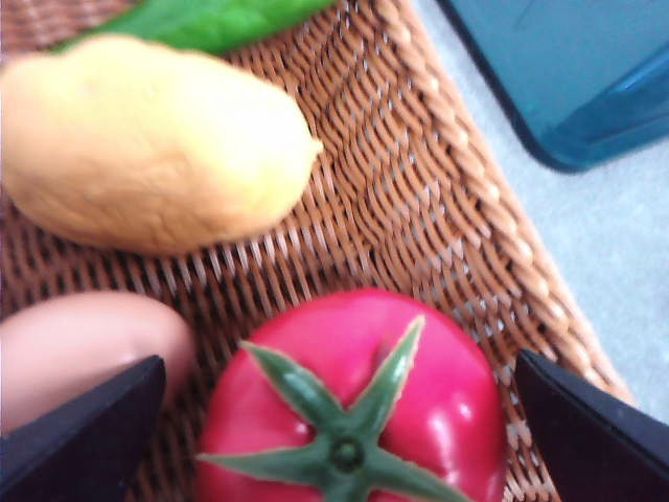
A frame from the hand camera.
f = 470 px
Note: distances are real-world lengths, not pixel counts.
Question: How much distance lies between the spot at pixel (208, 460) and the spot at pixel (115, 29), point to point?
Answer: 5.9 inches

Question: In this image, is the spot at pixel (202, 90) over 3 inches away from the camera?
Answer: yes

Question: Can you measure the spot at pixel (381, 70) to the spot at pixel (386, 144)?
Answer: 1.0 inches

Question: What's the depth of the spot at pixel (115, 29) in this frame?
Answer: 6.7 inches

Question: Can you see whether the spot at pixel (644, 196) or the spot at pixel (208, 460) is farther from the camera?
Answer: the spot at pixel (644, 196)

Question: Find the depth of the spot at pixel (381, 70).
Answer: 6.8 inches

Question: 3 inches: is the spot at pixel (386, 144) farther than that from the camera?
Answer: yes

